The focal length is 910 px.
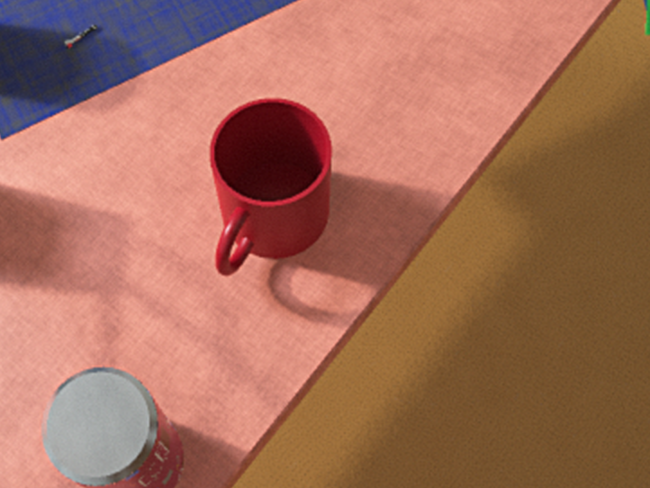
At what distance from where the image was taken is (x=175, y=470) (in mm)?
574

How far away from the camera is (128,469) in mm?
484

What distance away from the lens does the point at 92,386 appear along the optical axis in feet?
1.636

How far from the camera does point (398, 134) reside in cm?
70.0

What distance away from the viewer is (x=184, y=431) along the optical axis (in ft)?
2.008

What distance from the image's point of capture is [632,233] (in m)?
1.486

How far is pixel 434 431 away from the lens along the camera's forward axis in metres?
1.363
